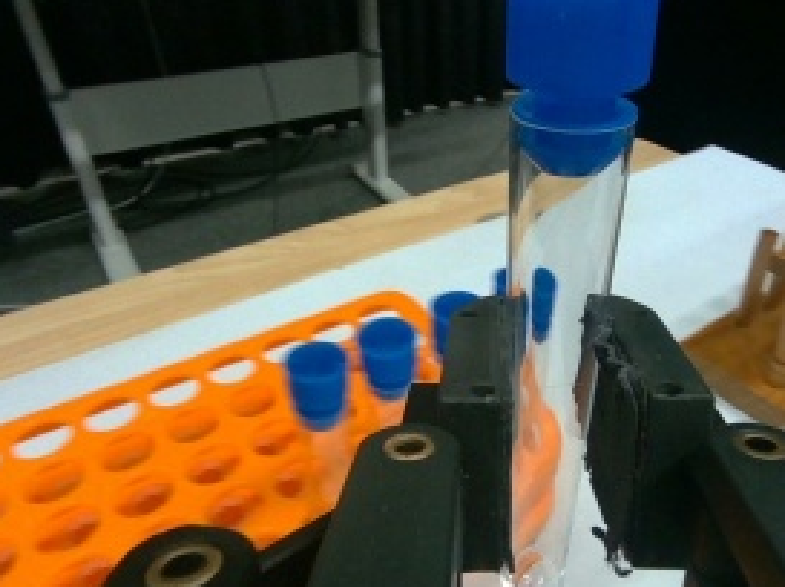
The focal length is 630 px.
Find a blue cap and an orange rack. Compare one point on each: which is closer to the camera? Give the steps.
Blue cap: at (383, 335), depth ~ 16.7 cm
Orange rack: at (24, 504), depth ~ 19.7 cm
Depths: 16.7 < 19.7
Answer: blue cap
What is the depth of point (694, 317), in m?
0.38
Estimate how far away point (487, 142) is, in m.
2.26
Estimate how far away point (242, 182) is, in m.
1.92
